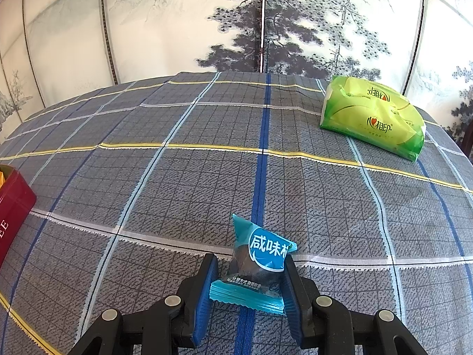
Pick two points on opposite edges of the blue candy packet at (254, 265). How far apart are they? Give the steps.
Actual span ≈ 4.0 cm
Opposite edges: (245, 306), (263, 228)
Apparent span = √((263 − 245)² + (306 − 228)²) = 80 px
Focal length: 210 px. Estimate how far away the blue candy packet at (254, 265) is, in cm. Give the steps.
Distance from the camera = focal length × actual span ÷ apparent span = 210 × 4.0 ÷ 80 = 10.5 cm
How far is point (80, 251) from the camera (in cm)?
12.8
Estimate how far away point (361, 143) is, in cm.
22.2
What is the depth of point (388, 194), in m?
0.168
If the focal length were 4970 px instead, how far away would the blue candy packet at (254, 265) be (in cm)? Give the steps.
Distance from the camera = focal length × actual span ÷ apparent span = 4970 × 4.0 ÷ 80 = 248.5 cm
